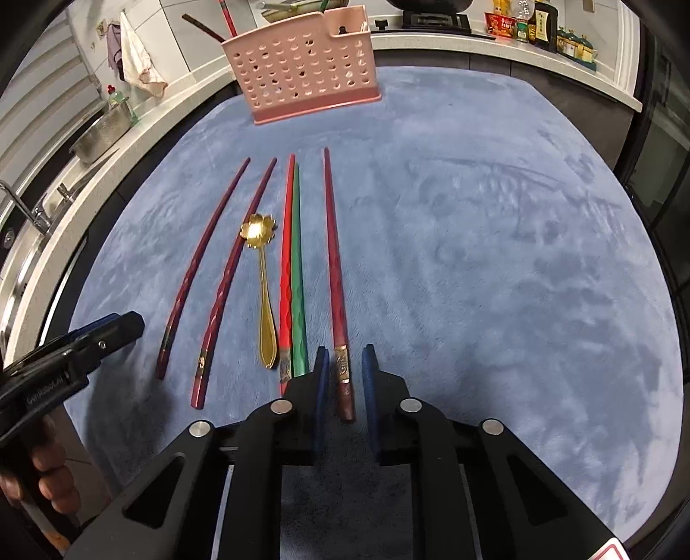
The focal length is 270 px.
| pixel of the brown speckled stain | Not in view. |
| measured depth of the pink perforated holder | 0.26 metres. |
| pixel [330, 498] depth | 0.10 metres. |
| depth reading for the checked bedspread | Not in frame. |
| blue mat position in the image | [495, 257] |
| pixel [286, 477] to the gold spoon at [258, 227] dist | 0.17 metres. |
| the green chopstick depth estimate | 0.18 metres. |
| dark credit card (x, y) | Not in the image. |
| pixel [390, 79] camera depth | 0.34 metres. |
